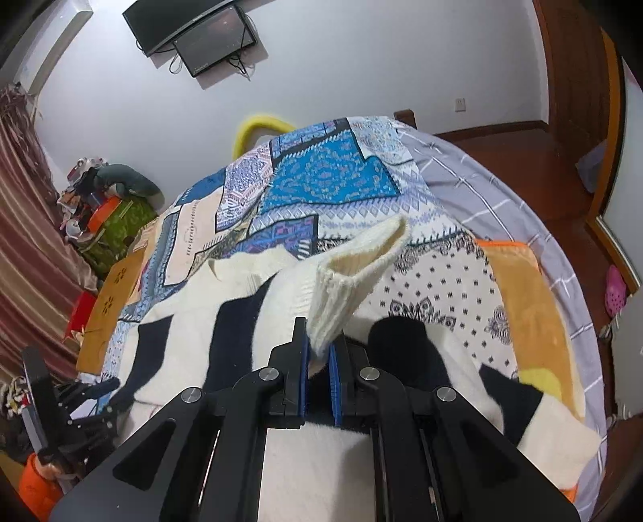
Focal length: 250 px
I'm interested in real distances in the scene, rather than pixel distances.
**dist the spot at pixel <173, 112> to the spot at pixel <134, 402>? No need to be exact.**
157 cm

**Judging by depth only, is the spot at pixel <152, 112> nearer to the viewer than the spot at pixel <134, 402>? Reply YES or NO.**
NO

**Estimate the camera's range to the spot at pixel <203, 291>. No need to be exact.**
31 cm

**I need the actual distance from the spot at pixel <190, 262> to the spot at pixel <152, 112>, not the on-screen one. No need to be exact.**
129 cm

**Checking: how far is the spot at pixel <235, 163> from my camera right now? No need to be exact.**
70 cm

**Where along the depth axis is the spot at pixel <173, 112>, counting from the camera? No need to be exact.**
112 cm

